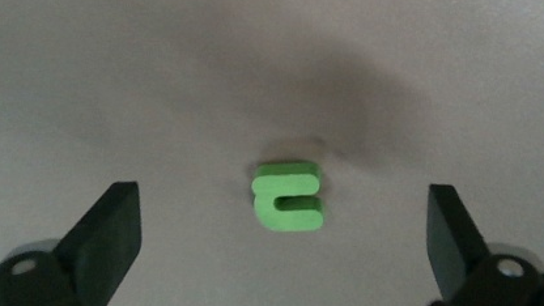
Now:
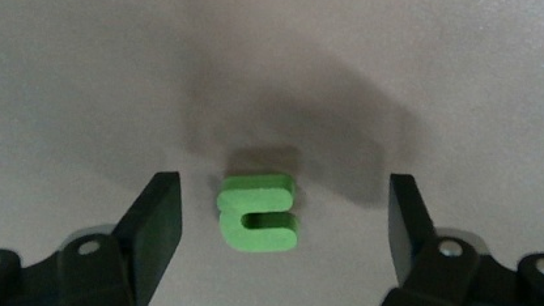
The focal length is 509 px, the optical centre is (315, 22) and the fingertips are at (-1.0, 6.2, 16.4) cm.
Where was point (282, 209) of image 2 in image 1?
[310, 193]
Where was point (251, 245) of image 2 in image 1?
[283, 225]
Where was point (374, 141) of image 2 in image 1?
[390, 130]
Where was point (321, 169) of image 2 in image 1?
[343, 155]
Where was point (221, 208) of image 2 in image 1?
[256, 192]
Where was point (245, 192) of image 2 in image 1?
[276, 178]
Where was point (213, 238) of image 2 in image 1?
[248, 220]
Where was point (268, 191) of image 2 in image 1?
[297, 177]
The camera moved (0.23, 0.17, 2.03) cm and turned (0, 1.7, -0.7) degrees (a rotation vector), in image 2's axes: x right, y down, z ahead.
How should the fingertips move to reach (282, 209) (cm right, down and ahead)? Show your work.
In image 1: (310, 193)
Lens distortion: small
Without the rotation = (310, 193) rotated by (0, -1.7, 0.7) degrees = (293, 193)
Shift in y = 193 − 209 = -16 px
Pixels from centre = 193 − 22 = 171 px
Depth = (focal length × move down − pixels from centre × move ahead) ÷ shift = (509 × 0.17 − 171 × 2.03) ÷ (-16) = (86.53 − 347.13) ÷ (-16) = -260.6 ÷ (-16) = 16.3 cm
Right of the camera = (x − centre x) × depth ÷ focal length = (282 − 315) × 16.3 ÷ 509 = -1.1 cm
Down from the camera = (y − centre y) × depth ÷ focal length = (209 − 22) × 16.3 ÷ 509 = 6.0 cm
Offset = (right, down, depth) − fingertips = (-1.1, 6.0, 16.3) − (-1.0, 6.2, 16.4) = (-0.1, -0.2, -0.1) cm
Between the fingers? yes
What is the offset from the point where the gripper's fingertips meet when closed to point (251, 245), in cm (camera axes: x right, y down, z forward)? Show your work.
In image 1: (283, 225)
Lens distortion: small
Without the rotation = (283, 225) rotated by (0, -1.7, 0.7) degrees = (265, 225)
Shift in y = 225 − 245 = -20 px
Pixels from centre = 225 − 22 = 203 px
Depth = (focal length × move down − pixels from centre × move ahead) ÷ shift = (509 × 0.17 − 203 × 2.03) ÷ (-20) = (86.53 − 412.09) ÷ (-20) = -325.56 ÷ (-20) = 16.3 cm
Right of the camera = (x − centre x) × depth ÷ focal length = (251 − 315) × 16.3 ÷ 509 = -2.0 cm
Down from the camera = (y − centre y) × depth ÷ focal length = (245 − 22) × 16.3 ÷ 509 = 7.1 cm
Offset = (right, down, depth) − fingertips = (-2.0, 7.1, 16.3) − (-1.0, 6.2, 16.4) = (-1.0, 0.9, -0.1) cm
Between the fingers? yes
